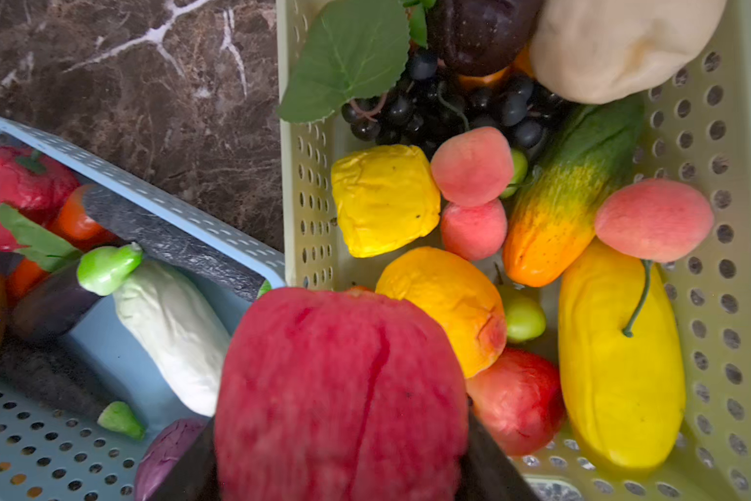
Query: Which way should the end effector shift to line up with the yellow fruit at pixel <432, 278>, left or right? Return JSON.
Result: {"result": "right"}
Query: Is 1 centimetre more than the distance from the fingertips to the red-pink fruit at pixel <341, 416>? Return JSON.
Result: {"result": false}
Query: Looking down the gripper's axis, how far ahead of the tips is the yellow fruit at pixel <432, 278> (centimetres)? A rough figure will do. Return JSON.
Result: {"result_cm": 9}
